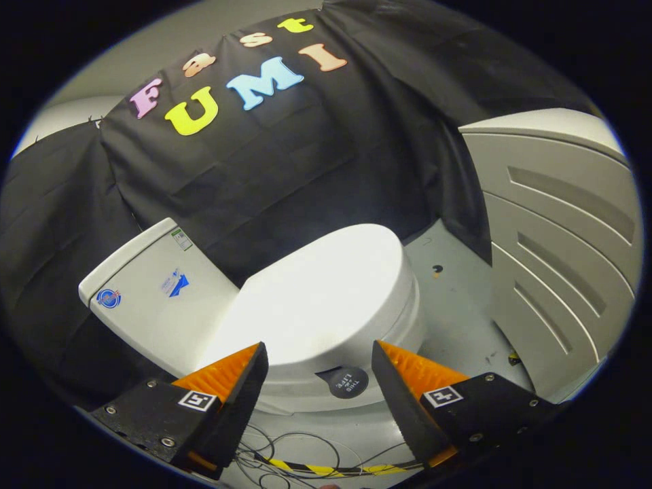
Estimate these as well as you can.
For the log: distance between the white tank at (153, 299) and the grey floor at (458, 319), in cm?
Straight line: 83.8 centimeters.
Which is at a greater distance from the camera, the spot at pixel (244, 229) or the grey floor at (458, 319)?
The spot at pixel (244, 229), I'd say.
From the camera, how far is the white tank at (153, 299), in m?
Roughly 0.336 meters from the viewpoint.
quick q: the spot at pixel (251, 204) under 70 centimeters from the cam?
No
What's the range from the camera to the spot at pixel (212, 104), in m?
Approximately 0.853 meters.
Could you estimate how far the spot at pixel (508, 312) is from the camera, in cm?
37.4 centimeters.
